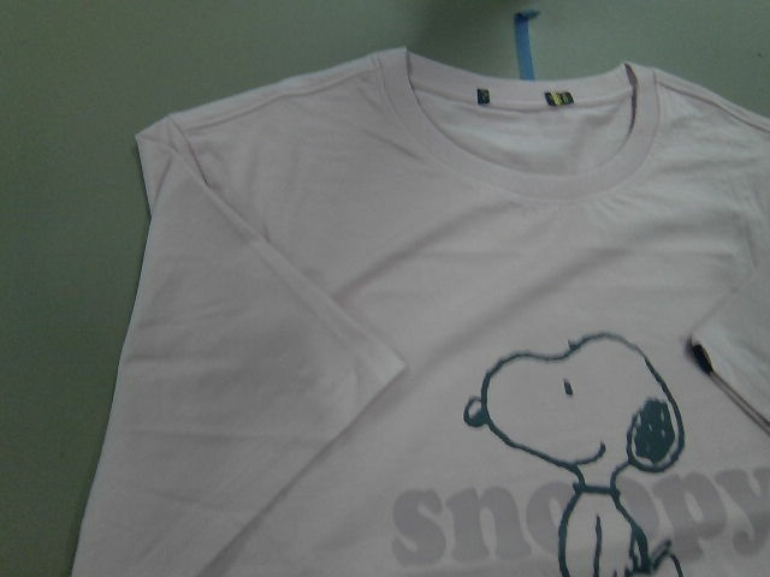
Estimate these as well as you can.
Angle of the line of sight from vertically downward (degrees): 20°
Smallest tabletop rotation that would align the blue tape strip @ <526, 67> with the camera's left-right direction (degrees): 84°
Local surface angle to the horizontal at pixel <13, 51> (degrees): 0°
